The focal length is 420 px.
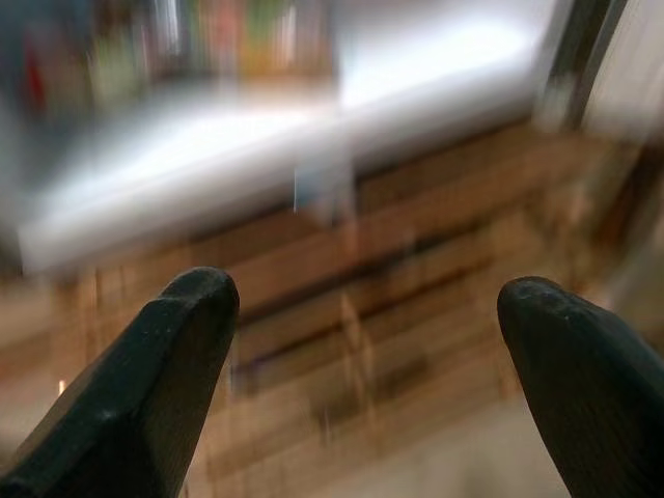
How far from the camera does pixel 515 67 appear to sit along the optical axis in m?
0.285

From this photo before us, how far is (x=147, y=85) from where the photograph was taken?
271 mm

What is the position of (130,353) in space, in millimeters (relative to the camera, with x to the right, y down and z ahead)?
(-32, 16, 65)

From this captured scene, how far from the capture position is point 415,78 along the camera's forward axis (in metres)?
0.277

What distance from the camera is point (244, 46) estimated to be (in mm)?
277

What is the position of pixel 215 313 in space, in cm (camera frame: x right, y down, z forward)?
(-2.5, 1.4, 8.7)

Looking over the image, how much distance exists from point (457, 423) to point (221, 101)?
2.569 feet

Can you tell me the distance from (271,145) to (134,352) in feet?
0.678

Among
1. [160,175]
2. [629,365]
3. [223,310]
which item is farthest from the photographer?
[160,175]

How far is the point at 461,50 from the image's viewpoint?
0.289 m

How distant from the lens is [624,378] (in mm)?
62

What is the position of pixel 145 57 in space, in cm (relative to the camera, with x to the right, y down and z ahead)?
(-12.0, -12.1, 26.5)

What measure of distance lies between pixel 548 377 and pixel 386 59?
0.262 m

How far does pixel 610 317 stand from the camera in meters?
0.074

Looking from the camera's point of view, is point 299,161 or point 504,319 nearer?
point 504,319

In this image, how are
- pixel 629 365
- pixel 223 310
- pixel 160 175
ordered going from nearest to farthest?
pixel 629 365
pixel 223 310
pixel 160 175

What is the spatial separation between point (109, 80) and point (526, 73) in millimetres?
276

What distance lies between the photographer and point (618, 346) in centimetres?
6.7

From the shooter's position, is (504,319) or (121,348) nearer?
(121,348)

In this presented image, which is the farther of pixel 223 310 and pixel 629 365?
pixel 223 310

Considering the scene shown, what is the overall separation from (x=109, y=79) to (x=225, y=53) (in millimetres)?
74

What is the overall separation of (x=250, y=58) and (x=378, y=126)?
0.322 ft

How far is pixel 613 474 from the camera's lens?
6.5cm
